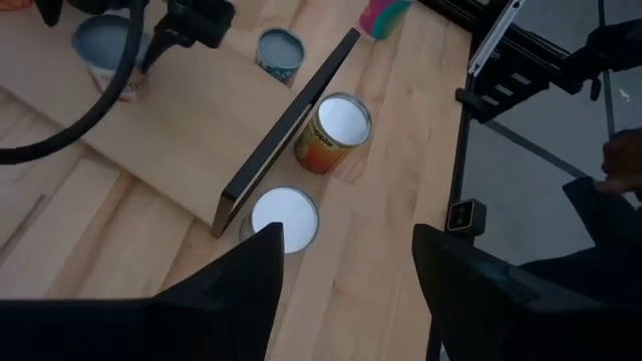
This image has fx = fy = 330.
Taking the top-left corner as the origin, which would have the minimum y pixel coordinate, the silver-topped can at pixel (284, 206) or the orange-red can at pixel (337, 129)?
the orange-red can
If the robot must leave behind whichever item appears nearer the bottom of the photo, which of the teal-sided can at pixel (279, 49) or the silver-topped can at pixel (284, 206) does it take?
the teal-sided can
